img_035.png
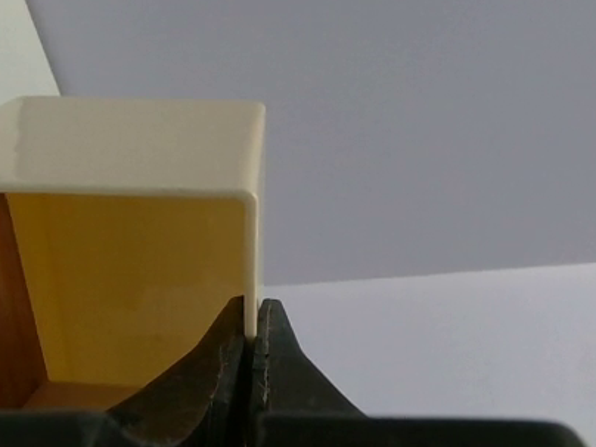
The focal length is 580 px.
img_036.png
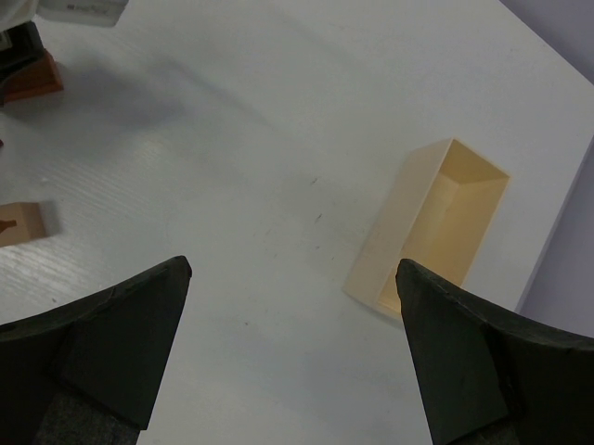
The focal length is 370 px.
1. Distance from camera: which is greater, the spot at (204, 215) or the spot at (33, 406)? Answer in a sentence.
The spot at (204, 215) is more distant.
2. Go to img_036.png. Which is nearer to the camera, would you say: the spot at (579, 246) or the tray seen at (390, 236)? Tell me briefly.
The tray seen at (390, 236), by the look of it.
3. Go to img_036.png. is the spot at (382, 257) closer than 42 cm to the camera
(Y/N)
Y.
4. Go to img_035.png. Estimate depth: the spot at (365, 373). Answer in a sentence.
Its depth is about 77.4 cm.
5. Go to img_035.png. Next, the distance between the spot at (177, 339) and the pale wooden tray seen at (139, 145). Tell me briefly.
About 8.8 cm.
